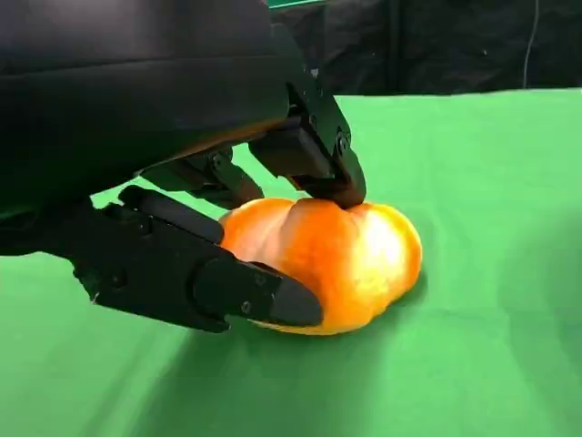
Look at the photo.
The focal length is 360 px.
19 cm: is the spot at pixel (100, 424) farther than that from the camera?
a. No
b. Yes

a. No

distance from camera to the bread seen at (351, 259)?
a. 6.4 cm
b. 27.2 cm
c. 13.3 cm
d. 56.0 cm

c. 13.3 cm

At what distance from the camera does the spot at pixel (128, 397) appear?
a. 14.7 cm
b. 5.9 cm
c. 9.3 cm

a. 14.7 cm

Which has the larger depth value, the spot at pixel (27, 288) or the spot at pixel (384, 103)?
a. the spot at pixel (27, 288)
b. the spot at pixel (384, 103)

b. the spot at pixel (384, 103)

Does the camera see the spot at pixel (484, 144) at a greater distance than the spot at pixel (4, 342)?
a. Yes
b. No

a. Yes

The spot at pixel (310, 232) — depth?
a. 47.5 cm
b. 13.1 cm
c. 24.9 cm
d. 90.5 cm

b. 13.1 cm

